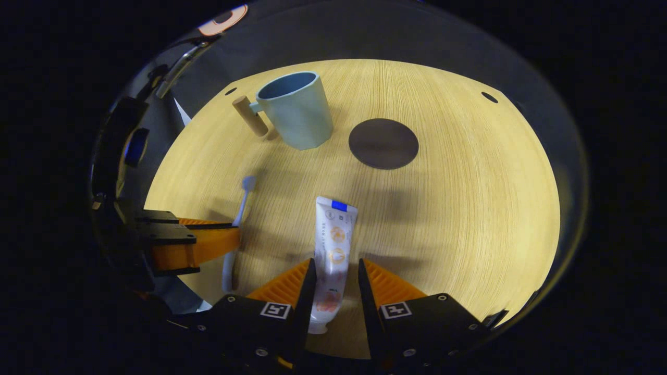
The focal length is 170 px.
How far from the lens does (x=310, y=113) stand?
17.2 cm

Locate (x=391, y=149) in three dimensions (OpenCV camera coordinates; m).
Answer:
(0.080, -0.082, 0.204)

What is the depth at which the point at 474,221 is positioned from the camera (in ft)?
0.497

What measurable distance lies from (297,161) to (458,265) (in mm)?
257

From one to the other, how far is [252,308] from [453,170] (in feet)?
0.838

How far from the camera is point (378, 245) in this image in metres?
0.173

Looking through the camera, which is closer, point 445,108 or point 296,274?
point 296,274

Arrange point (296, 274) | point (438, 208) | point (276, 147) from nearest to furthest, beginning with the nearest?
point (296, 274), point (438, 208), point (276, 147)

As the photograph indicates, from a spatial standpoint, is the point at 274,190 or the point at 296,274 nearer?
the point at 296,274

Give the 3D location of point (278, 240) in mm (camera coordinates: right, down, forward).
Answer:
(-62, 50, 197)

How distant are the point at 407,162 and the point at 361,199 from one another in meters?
0.079

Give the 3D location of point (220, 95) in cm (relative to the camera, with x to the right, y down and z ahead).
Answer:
(-45.7, -51.7, 46.1)

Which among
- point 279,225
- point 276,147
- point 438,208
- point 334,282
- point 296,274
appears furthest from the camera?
point 276,147

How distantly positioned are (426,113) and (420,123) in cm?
3.6

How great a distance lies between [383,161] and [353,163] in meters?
0.039

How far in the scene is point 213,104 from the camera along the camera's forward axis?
431 millimetres

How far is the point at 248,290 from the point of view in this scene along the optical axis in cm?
18.0

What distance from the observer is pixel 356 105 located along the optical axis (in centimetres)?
25.0

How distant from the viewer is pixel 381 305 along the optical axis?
0.074 meters

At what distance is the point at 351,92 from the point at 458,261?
35.7 centimetres

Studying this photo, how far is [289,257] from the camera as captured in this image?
185mm

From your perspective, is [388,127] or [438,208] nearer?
[438,208]

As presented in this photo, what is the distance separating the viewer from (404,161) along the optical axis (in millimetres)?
194
